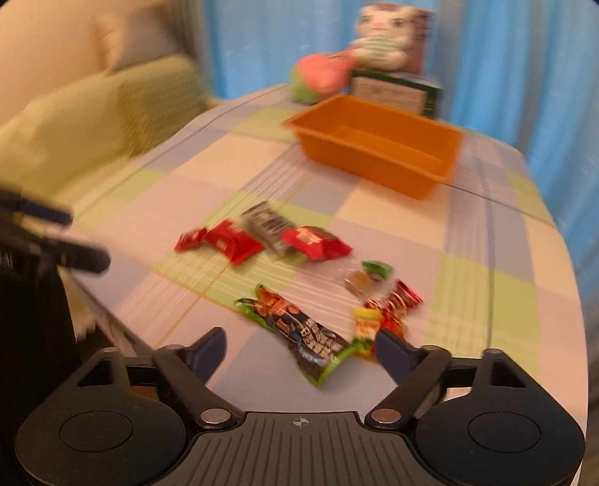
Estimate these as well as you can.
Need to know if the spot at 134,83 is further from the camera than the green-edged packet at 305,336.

Yes

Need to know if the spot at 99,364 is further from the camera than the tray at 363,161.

No

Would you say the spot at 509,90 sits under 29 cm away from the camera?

No

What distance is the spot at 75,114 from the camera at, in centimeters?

92 cm

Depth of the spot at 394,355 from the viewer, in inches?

4 in

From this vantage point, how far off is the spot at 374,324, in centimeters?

24 cm

